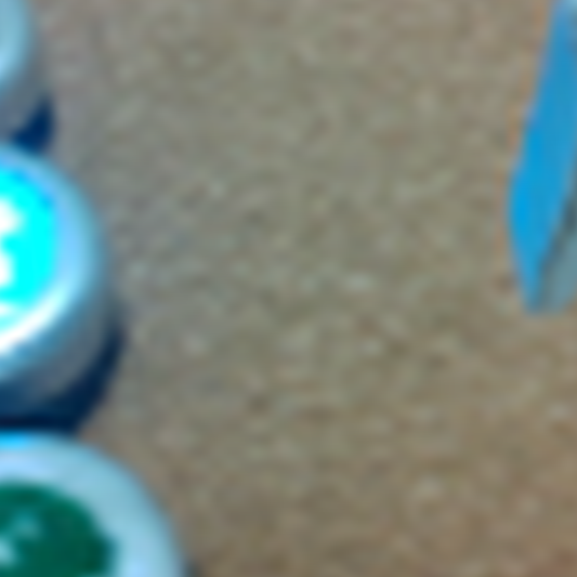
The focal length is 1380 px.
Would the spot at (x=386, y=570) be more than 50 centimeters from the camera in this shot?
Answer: No.
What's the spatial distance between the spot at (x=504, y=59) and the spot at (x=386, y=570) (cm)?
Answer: Roughly 15.2 centimeters.
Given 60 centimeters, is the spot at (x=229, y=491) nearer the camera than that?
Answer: Yes.
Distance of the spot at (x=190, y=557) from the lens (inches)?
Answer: Roughly 11.5 inches.
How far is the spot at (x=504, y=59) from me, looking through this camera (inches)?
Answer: Roughly 14.7 inches.
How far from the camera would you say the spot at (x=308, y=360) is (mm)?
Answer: Roughly 321 millimeters.
